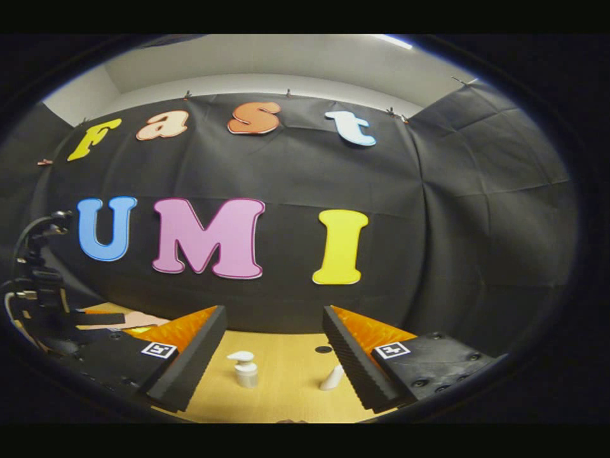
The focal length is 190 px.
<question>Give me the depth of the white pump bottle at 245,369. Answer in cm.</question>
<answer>27.3</answer>
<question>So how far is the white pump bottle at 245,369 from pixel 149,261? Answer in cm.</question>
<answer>52.3</answer>
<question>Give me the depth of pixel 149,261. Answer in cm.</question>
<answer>49.4</answer>
